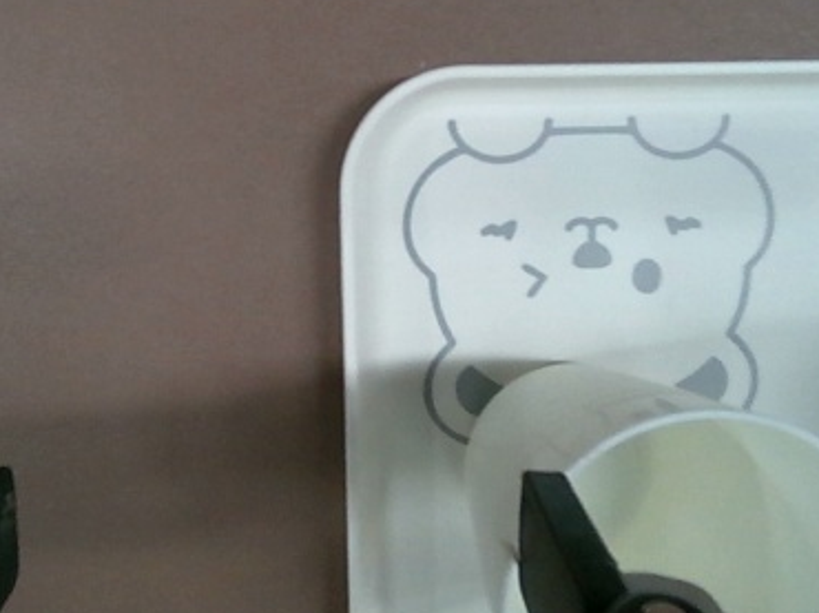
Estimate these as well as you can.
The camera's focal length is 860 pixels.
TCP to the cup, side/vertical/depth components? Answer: right: 112 mm, down: 25 mm, forward: 38 mm
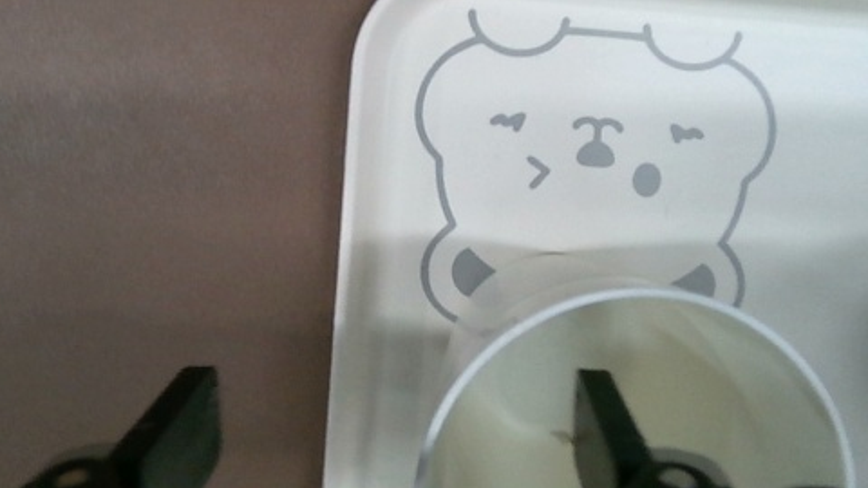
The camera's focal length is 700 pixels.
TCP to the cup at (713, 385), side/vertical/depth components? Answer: right: 75 mm, up: 6 mm, forward: 2 mm
